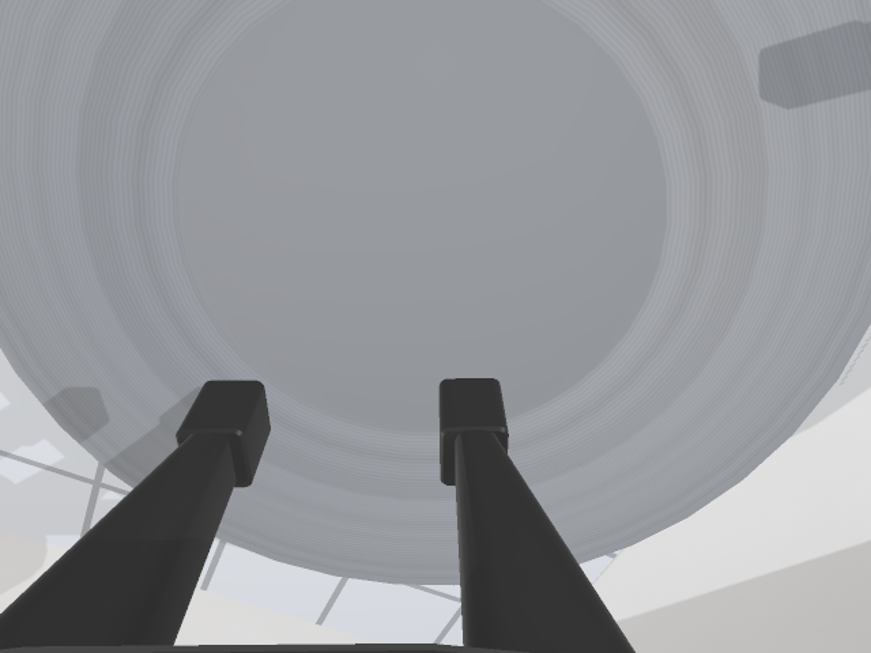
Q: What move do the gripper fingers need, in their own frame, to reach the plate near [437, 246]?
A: 0.6 in right; 0.1 in up; 2.7 in forward
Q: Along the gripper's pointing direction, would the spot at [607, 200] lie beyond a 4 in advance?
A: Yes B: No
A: B: No
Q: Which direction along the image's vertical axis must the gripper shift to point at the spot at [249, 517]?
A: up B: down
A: B: down
